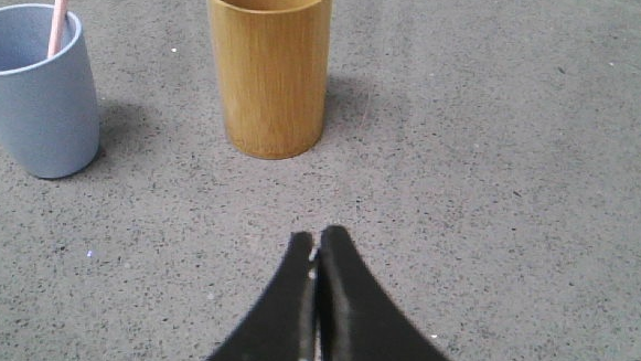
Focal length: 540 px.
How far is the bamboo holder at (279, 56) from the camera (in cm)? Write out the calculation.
Actual size: about 7.6 cm
Opposite edges: (214, 56), (327, 56)
Apparent size = 327 - 214 = 113 px
Distance = focal length * actual size / apparent size = 540 * 7.6 / 113 = 36.3 cm
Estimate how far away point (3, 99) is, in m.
0.322
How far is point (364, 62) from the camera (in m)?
0.512
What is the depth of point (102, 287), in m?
0.329
